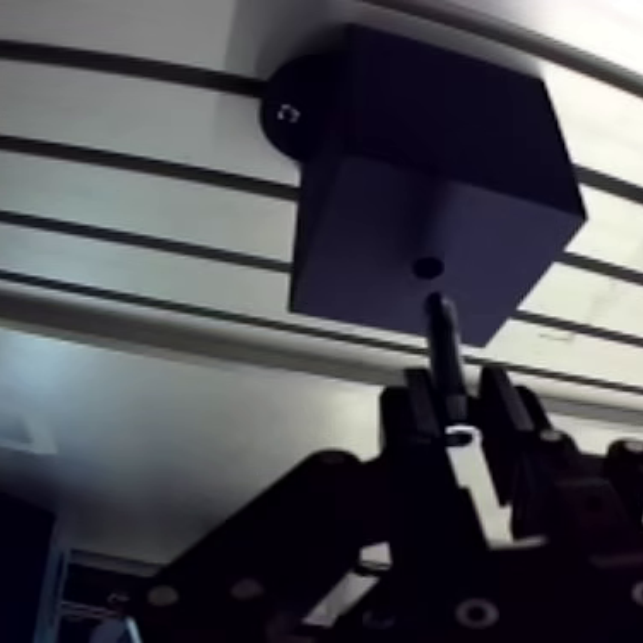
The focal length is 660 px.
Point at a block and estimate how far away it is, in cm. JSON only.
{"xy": [430, 161], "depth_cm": 17.5}
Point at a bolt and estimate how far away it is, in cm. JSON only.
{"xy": [443, 337], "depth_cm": 18.7}
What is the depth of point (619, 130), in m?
0.235
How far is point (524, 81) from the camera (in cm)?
21.4
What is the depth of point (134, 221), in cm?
29.1
